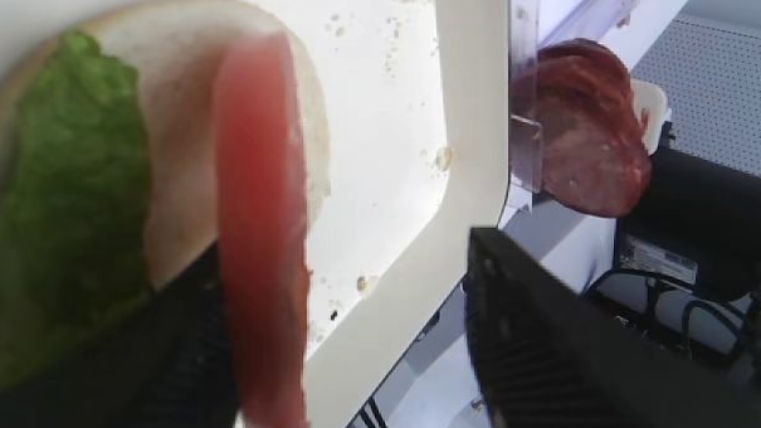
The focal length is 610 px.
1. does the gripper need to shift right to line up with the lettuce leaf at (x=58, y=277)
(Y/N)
N
